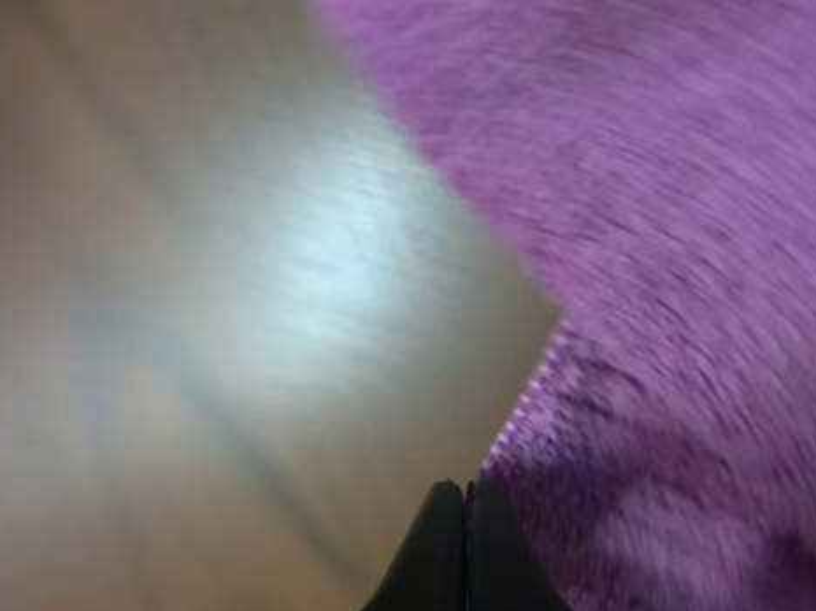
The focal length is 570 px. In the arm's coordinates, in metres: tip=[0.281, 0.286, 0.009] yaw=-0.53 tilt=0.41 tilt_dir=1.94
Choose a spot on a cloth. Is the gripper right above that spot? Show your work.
Cloth: pixel (736, 164)
Where the gripper would land: (488, 471)
Error right in the picture: about 0.040 m
Error up in the picture: about 0.058 m
Picture right, in the arm's axes = (cos(yaw), sin(yaw)) = (cos(-0.53), sin(-0.53)) = (0.863, -0.506)
Picture up, in the arm's axes = (-sin(yaw), cos(yaw)) = (0.506, 0.863)
Move = error right * picture right + error up * picture up = 0.040 * (0.863, -0.506) + 0.058 * (0.506, 0.863) = (0.064, 0.030) m
Goal = tip + move = (0.281, 0.286) + (0.064, 0.030) = (0.345, 0.316) m
Distance to move = sqrt(0.064^2 + 0.030^2) = 0.071 m
Lined up (within 0.02 m)? 0.071 >= 0.02, so no
